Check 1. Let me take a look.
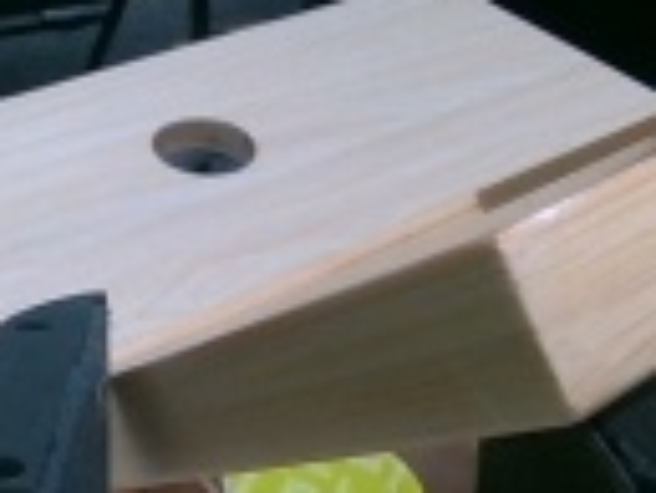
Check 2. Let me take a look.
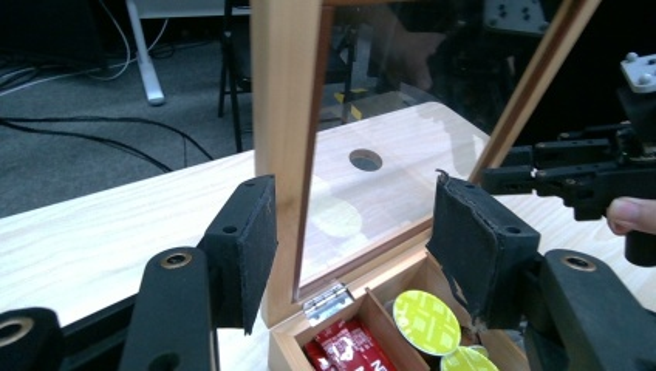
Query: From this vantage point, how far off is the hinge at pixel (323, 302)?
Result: 25.0 centimetres
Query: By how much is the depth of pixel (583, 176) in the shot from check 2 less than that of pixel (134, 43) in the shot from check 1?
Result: 165.9 centimetres
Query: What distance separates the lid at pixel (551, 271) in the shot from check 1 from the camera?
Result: 6.9 centimetres
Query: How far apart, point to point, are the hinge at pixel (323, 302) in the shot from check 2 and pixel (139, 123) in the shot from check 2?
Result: 148.6 centimetres
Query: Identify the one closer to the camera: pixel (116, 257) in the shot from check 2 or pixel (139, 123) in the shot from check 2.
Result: pixel (116, 257) in the shot from check 2
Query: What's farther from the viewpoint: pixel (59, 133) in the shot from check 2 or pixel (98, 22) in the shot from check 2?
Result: pixel (98, 22) in the shot from check 2
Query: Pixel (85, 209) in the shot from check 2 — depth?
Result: 36.4 centimetres
